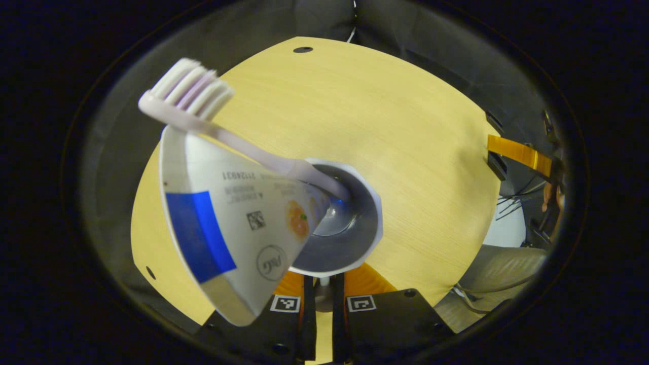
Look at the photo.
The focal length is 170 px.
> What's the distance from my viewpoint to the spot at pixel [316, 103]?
20.8 cm.
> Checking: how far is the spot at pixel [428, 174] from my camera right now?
19.1 cm.
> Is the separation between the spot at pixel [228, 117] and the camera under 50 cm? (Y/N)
Y.
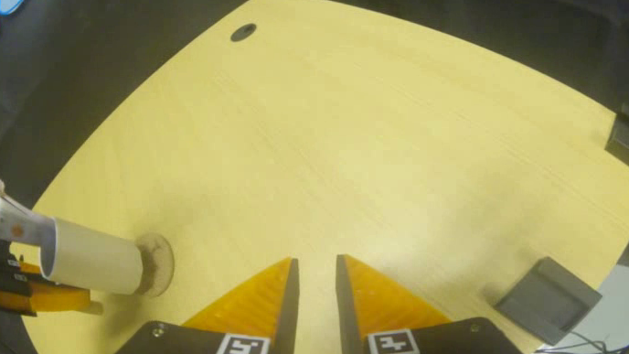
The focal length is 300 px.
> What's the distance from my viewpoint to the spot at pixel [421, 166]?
23.4 cm.
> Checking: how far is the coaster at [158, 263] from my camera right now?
29.2 cm.
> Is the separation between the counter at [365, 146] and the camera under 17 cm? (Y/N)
N.
